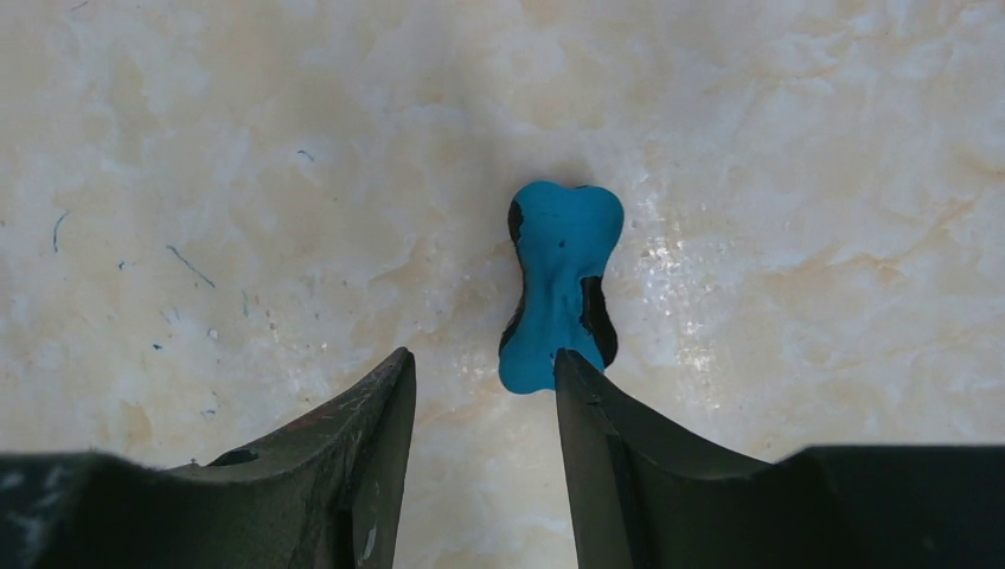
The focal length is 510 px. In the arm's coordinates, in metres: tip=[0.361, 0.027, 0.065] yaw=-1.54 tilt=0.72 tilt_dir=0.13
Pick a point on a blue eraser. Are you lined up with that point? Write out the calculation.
Blue eraser: pixel (559, 285)
Going straight down, the gripper lands at: (501, 325)
Gap right in the picture ≈ 0.021 m
Gap up in the picture ≈ 0.016 m
Picture right, in the arm's axes = (cos(yaw), sin(yaw)) = (cos(-1.54), sin(-1.54)) = (0.031, -1.000)
Picture up, in the arm's axes = (-sin(yaw), cos(yaw)) = (1.000, 0.031)
Move = gap right × picture right + gap up × picture up = 0.021 × (0.031, -1.000) + 0.016 × (1.000, 0.031) = (0.017, -0.021) m
Target = tip + move = (0.361, 0.027) + (0.017, -0.021) = (0.378, 0.006) m
Distance to move = √(0.017² + (-0.021)²) = 0.027 m
Lined up (within 0.02 m)? 0.027 ≥ 0.02, so no
